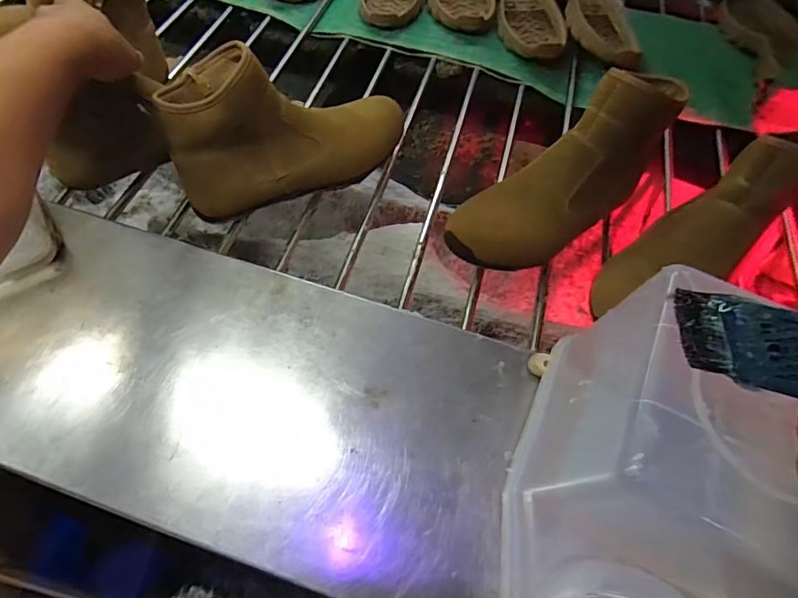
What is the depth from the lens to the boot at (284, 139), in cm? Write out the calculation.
Edges: (175, 169), (399, 104)
Real size across the line of sight ≈ 25.8 cm
Apparent size = √((399 − 175)² + (169 − 104)²) = 233 px
Focal length ≈ 460 px
Distance from the camera = focal length × real size ÷ apparent size = 460 × 25.8 ÷ 233 = 50.9 cm
